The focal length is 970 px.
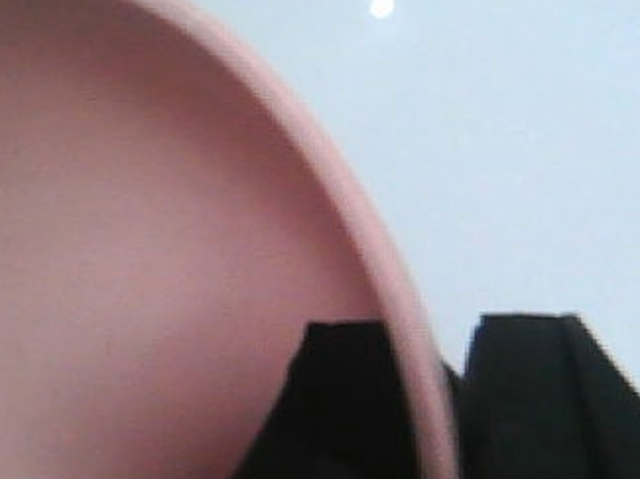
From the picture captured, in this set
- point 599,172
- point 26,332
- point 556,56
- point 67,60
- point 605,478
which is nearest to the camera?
point 605,478

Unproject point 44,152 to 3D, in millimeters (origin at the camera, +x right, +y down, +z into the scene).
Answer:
(-40, -13, 148)

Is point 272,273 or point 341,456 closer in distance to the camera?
point 341,456

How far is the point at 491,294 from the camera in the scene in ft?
1.202

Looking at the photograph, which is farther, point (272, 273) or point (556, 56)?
point (556, 56)

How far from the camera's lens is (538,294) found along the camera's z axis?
0.364 m

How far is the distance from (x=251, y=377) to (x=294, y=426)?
0.178 ft

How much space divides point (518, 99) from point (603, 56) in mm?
56

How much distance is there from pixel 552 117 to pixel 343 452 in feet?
1.200

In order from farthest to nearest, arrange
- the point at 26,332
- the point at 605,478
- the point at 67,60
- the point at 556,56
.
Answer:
the point at 556,56 → the point at 26,332 → the point at 67,60 → the point at 605,478

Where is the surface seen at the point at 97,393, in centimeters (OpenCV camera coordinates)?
(-3.4, 2.3, 15.9)

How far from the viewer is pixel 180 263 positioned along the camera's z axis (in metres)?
0.152

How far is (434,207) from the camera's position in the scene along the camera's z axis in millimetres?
402

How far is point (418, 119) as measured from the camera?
1.461ft

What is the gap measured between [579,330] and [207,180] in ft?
0.203

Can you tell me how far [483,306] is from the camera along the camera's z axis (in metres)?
0.363

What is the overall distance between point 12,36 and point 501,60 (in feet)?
1.206

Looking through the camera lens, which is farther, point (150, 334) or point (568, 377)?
point (150, 334)

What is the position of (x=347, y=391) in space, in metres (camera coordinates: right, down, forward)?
(0.003, 0.016, 0.103)

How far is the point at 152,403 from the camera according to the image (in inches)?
6.19

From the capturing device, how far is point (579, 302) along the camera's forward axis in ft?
1.178

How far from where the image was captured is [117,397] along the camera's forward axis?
0.519 ft
